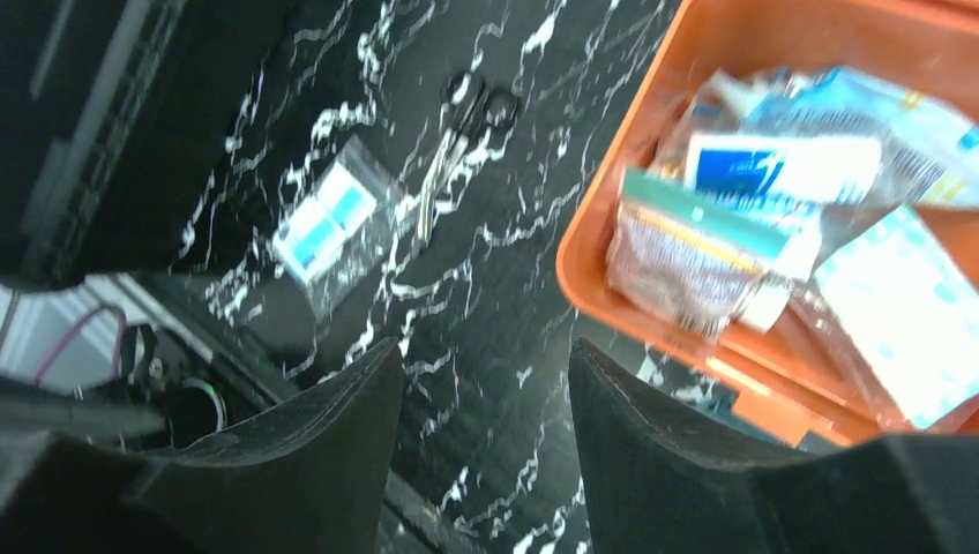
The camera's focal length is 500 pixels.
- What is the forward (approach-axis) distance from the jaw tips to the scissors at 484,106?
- 255 mm forward.
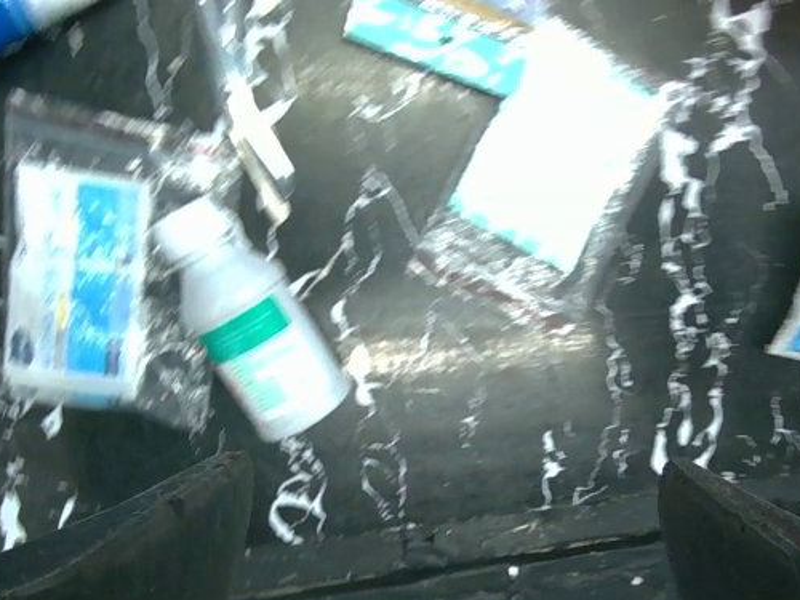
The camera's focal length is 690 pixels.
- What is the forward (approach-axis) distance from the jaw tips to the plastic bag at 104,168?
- 169 mm forward.
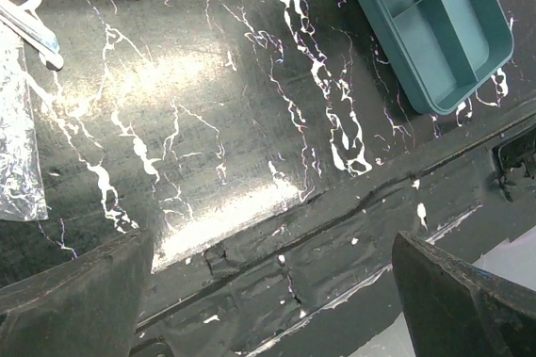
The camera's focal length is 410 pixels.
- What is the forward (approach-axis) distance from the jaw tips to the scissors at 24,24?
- 168 mm forward.
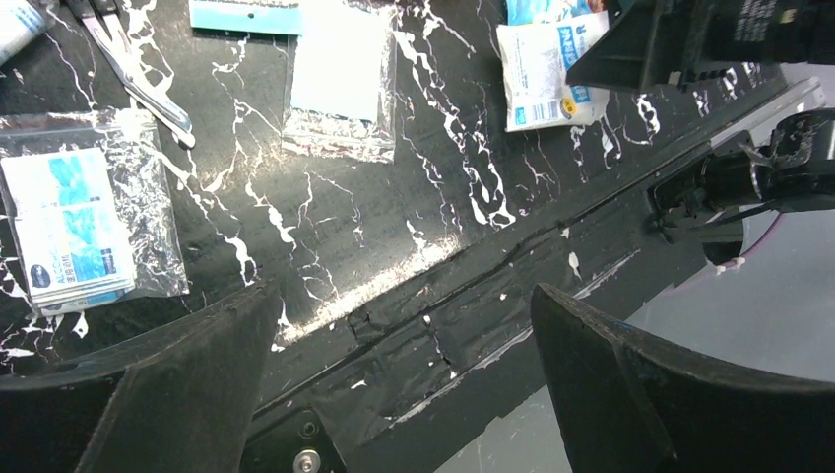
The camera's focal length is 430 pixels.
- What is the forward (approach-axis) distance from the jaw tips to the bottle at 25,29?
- 172 mm forward.
